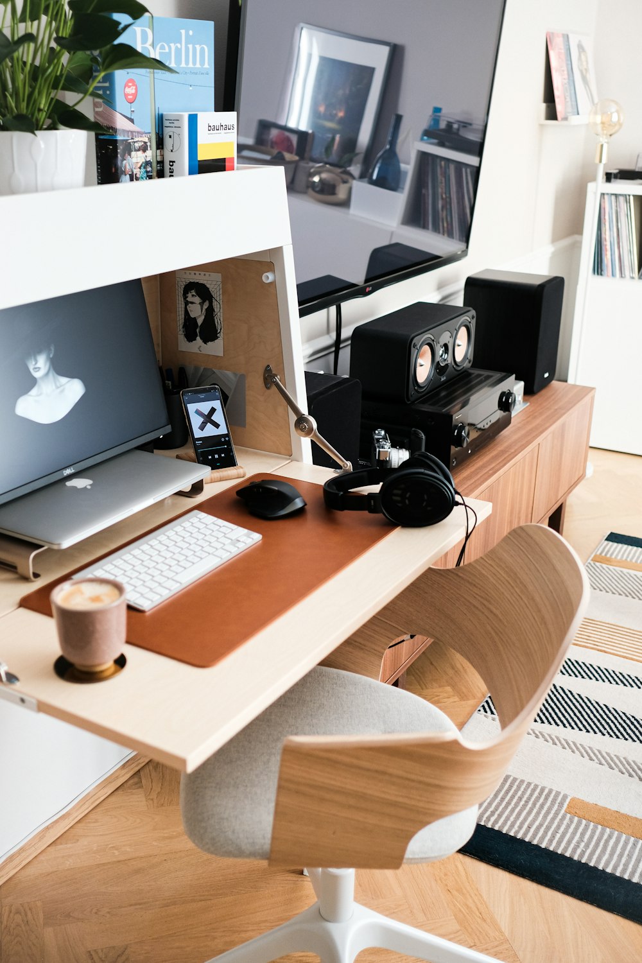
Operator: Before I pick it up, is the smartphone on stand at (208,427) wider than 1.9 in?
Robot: yes
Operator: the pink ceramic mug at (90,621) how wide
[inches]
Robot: approximately 3.3 in
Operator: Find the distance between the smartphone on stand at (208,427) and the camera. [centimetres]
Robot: approximately 219.7 cm
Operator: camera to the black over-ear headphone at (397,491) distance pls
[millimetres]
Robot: approximately 1990 mm
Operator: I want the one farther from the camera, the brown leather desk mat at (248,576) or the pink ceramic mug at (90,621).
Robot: the brown leather desk mat
